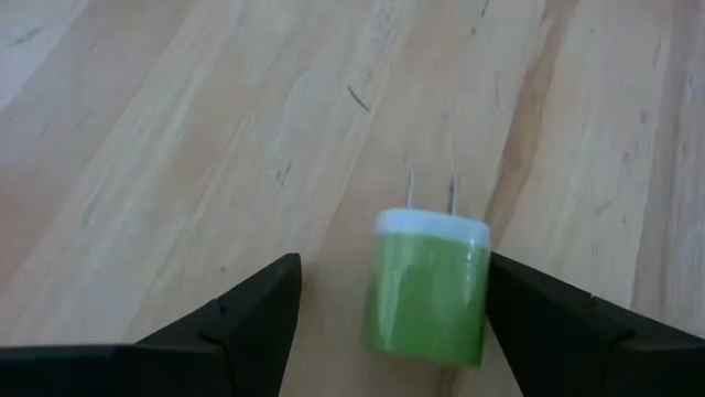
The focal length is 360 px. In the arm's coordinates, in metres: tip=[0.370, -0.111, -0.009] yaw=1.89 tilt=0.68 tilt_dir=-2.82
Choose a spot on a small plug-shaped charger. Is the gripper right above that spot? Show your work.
Small plug-shaped charger: pixel (429, 283)
Going straight down, the gripper lands at: (388, 264)
Error right in the image ≈ 0.009 m
Error up in the image ≈ -0.007 m
Image right, in the arm's axes = (cos(yaw), sin(yaw)) = (cos(1.89), sin(1.89)) = (-0.314, 0.949)
Image up, in the arm's axes = (-sin(yaw), cos(yaw)) = (-0.949, -0.314)
Move = error right × image right + error up × image up = 0.009 × (-0.314, 0.949) + (-0.007) × (-0.949, -0.314) = (0.004, 0.011) m
Goal = tip + move = (0.370, -0.111) + (0.004, 0.011) = (0.374, -0.100) m
Length of the move = √(0.004² + 0.011²) = 0.012 m
Lined up (within 0.02 m)? 0.012 < 0.02, so yes
